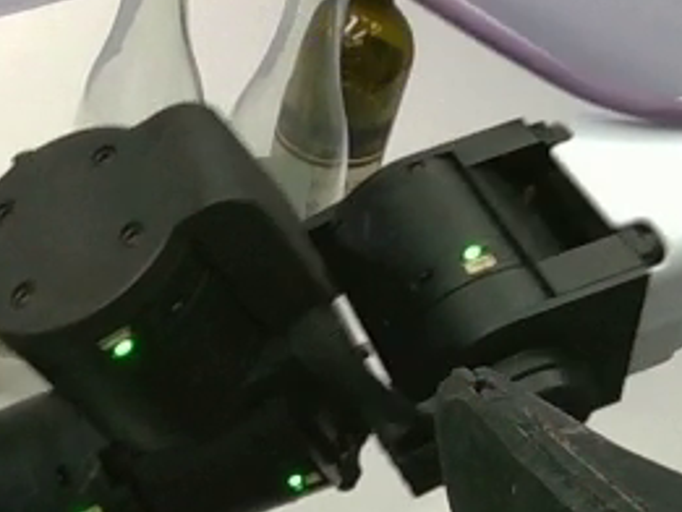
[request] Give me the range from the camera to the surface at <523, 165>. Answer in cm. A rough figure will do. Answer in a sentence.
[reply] The camera is separated from the surface at <523, 165> by 30 centimetres.
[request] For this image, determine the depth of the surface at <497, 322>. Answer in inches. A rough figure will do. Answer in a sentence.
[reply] The surface at <497, 322> has a depth from the camera of 10 inches.
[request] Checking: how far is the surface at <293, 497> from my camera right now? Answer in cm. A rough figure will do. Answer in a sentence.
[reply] Looking through the camera, the surface at <293, 497> is about 28 centimetres away.
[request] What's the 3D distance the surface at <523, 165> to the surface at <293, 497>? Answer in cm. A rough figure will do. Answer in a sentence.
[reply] The actual distance between the surface at <523, 165> and the surface at <293, 497> is close to 11 centimetres.
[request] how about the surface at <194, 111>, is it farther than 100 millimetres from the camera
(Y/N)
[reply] Y
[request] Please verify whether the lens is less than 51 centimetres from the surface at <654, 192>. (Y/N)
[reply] Y
